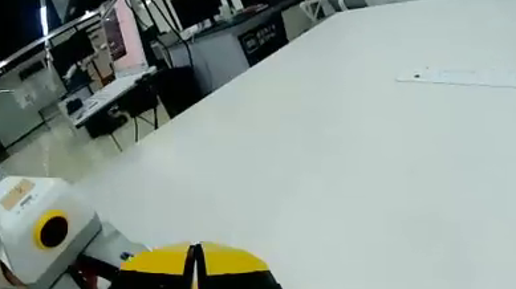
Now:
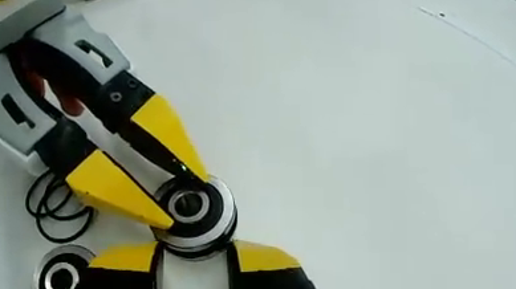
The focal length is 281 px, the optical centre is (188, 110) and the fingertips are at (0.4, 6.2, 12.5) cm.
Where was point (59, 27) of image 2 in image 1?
[101, 244]
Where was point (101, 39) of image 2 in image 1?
[138, 247]
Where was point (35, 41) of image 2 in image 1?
[87, 257]
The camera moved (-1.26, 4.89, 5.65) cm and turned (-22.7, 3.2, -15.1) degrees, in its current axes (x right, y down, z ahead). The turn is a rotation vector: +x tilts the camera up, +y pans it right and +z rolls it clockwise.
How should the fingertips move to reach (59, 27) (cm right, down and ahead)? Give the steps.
Same point in image 1: (101, 244)
Lens distortion: too large to triangulate
Depth by eye ≈ 14.4 cm
Right of the camera ≈ -7.4 cm
Down from the camera ≈ -4.8 cm
Offset = (right, down, depth) − fingertips = (-7.4, -4.8, 14.4) − (0.4, 6.2, 12.5) = (-7.8, -11.0, 1.9) cm
Between the fingers? no
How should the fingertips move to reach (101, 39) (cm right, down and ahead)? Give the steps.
Same point in image 1: (138, 247)
Lens distortion: too large to triangulate
Depth by eye ≈ 15.1 cm
Right of the camera ≈ -4.9 cm
Down from the camera ≈ -4.1 cm
Offset = (right, down, depth) − fingertips = (-4.9, -4.1, 15.1) − (0.4, 6.2, 12.5) = (-5.3, -10.3, 2.6) cm
Between the fingers? no
